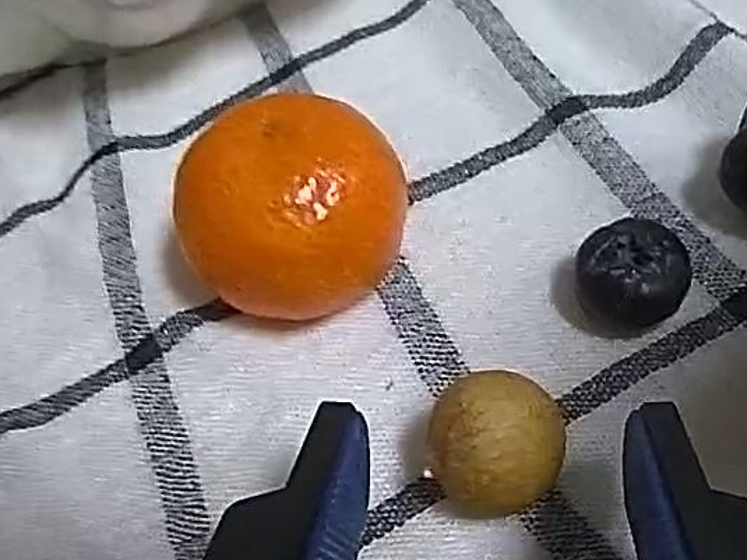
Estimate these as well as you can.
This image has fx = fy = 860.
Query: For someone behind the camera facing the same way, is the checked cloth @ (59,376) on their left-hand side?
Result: yes
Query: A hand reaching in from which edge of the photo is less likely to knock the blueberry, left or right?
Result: left
